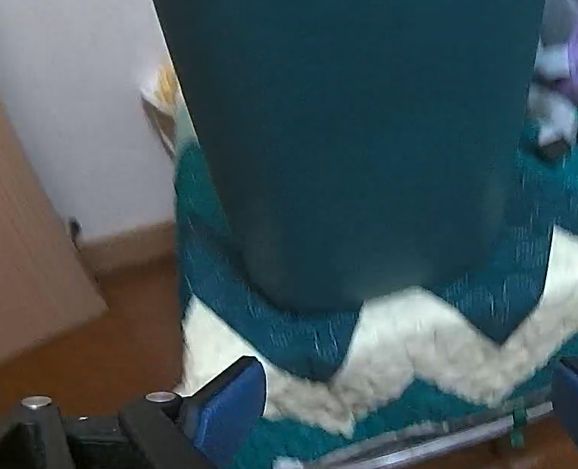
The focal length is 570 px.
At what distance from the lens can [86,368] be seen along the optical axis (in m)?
0.879

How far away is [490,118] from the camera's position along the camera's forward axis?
300mm

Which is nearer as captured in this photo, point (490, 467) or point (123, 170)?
point (490, 467)

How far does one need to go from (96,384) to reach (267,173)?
2.251ft

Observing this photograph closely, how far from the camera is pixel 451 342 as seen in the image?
1.327ft

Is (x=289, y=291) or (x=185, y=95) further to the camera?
(x=289, y=291)

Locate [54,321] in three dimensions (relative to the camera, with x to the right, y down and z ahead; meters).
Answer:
(-0.408, 0.146, 0.910)

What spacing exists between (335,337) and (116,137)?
1.855 ft

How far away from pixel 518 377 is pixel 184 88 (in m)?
0.364

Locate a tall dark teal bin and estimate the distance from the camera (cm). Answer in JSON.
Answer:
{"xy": [348, 67], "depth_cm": 25.4}

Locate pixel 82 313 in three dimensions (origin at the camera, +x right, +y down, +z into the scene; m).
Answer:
(-0.359, 0.133, 0.929)

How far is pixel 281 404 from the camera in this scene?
1.406ft

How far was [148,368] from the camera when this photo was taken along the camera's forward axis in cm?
86.4

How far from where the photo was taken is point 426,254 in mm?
376

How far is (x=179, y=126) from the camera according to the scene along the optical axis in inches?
23.85

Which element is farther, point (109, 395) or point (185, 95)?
point (109, 395)

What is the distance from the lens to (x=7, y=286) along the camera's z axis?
0.822m

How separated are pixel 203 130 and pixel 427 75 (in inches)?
4.71
